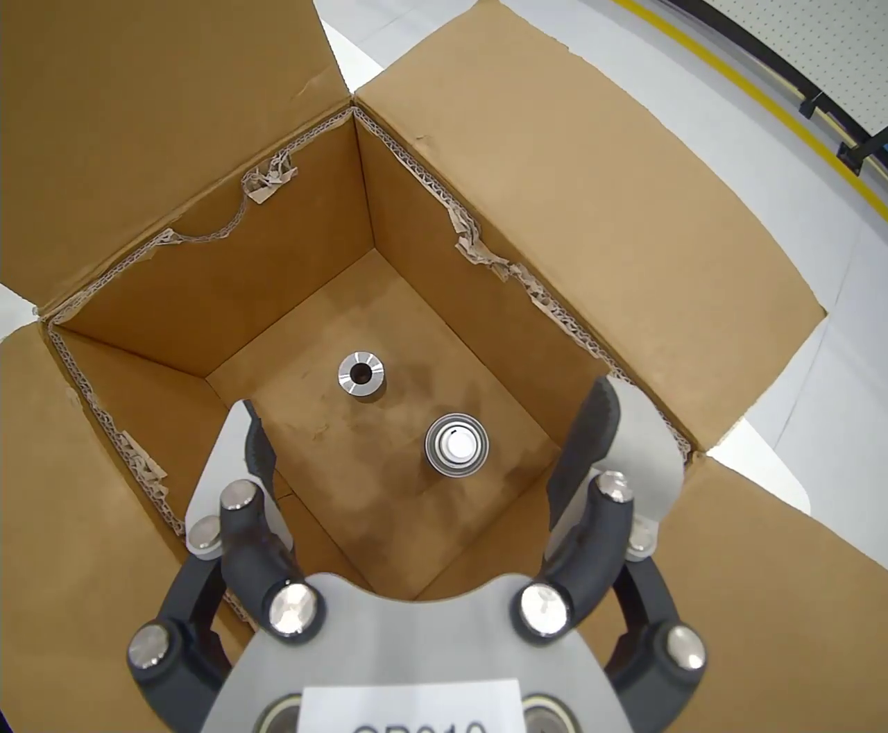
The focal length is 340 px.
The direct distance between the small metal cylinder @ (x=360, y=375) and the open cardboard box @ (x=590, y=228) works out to 8.2 inches.
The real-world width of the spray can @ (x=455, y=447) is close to 1.7 inches.
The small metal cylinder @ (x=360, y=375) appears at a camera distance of 11.6 inches.
